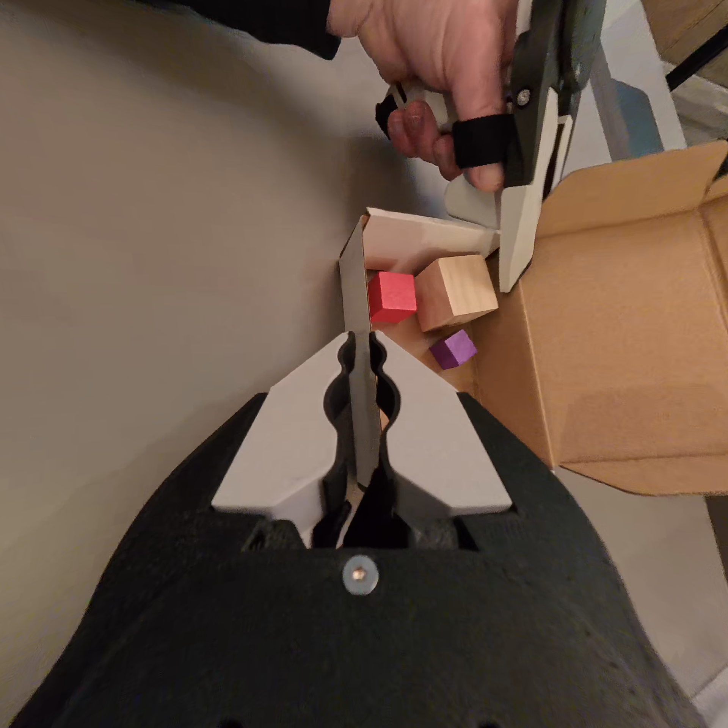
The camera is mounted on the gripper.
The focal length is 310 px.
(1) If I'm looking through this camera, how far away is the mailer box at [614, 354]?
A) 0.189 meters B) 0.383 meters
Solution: A
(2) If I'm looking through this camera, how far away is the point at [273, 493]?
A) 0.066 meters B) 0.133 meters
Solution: A
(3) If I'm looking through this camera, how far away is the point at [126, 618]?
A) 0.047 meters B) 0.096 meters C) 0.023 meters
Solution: A
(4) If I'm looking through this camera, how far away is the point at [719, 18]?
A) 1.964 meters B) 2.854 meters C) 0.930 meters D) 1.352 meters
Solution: A
